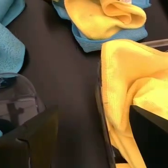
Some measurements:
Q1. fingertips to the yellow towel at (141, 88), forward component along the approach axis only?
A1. The yellow towel at (141, 88) is 9.0 centimeters ahead.

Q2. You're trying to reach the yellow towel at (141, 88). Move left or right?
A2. Should be right.

